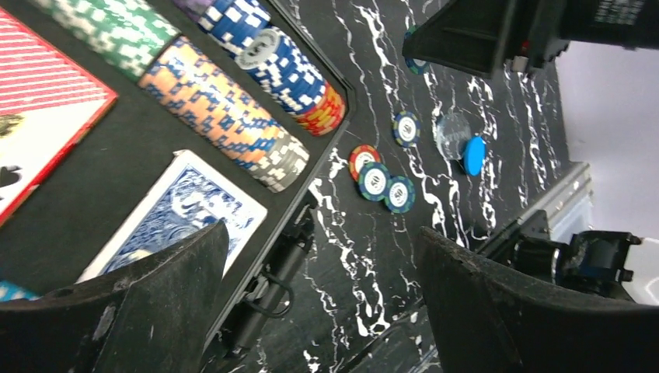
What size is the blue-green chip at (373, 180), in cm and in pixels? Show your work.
Physical span ~ 3.8 cm
Edges: (370, 199), (376, 162)
Apparent span = sqrt((376 - 370)**2 + (199 - 162)**2) = 37 px
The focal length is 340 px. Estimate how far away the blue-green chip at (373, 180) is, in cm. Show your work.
Depth = focal length * physical span / apparent span = 340 * 3.8 / 37 = 34.9 cm
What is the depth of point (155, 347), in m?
0.086
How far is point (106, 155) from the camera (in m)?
0.177
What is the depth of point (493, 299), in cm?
7.8
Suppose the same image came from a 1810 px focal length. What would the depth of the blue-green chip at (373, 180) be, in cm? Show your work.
Depth = focal length * physical span / apparent span = 1810 * 3.8 / 37 = 185.9 cm
